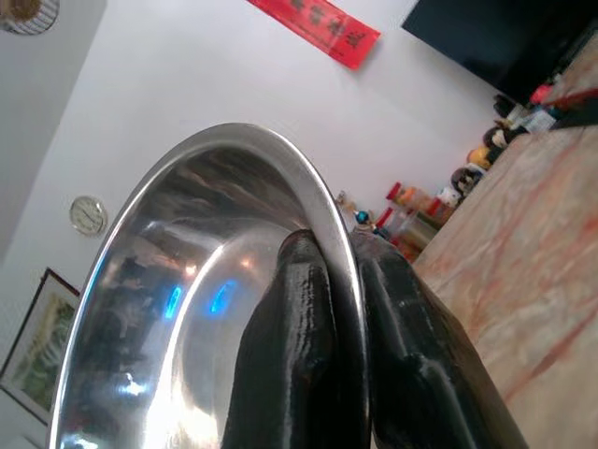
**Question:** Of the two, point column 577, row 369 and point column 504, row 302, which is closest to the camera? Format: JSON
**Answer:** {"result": "point column 577, row 369"}

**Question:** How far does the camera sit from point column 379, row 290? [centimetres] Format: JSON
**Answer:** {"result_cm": 7}

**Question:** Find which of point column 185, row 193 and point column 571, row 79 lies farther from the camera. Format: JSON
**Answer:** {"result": "point column 571, row 79"}

